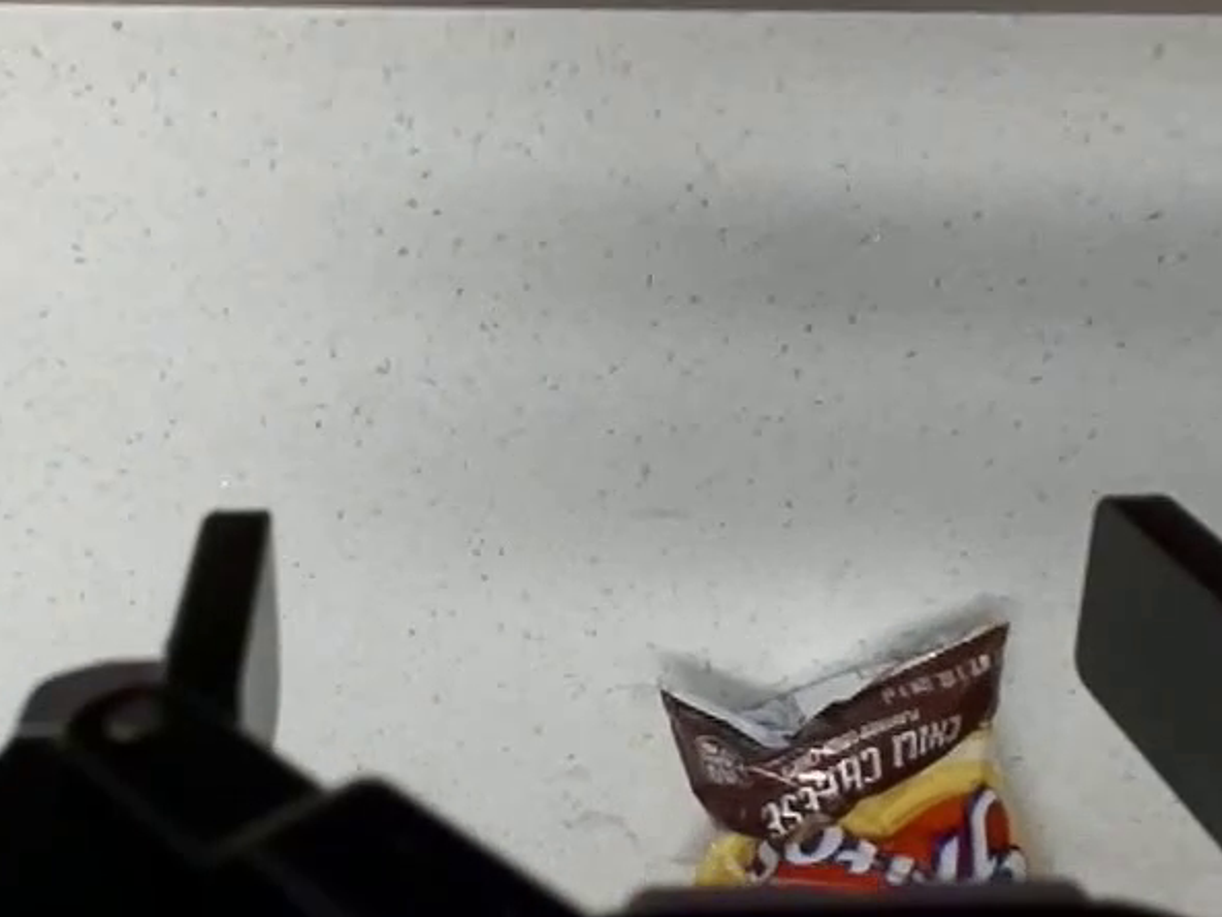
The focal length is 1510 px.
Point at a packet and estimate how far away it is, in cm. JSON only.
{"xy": [845, 775], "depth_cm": 49.5}
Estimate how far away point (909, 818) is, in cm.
49.5
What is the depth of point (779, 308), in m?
0.440
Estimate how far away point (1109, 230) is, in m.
0.417
